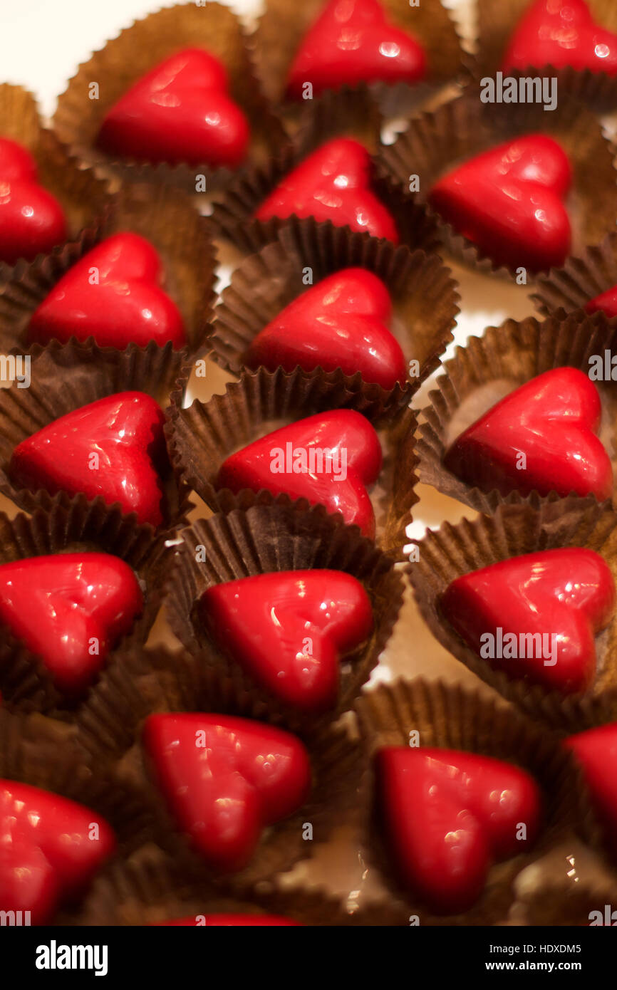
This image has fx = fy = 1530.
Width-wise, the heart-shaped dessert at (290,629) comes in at three centimetres.
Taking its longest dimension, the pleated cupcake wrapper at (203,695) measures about four centimetres.
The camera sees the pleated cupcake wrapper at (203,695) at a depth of twenty-five centimetres.
